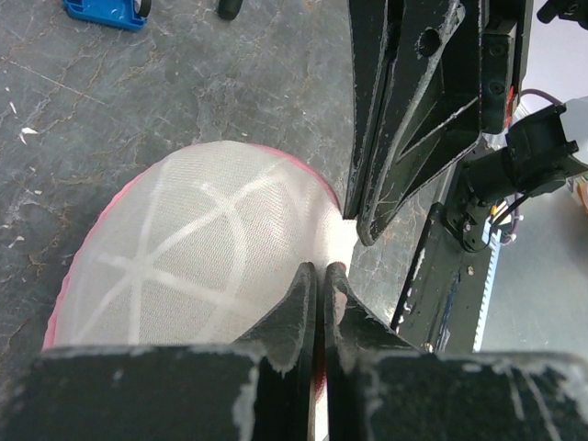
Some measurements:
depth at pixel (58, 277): 257 millimeters
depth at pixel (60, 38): 301 millimeters
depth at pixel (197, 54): 362 millimeters
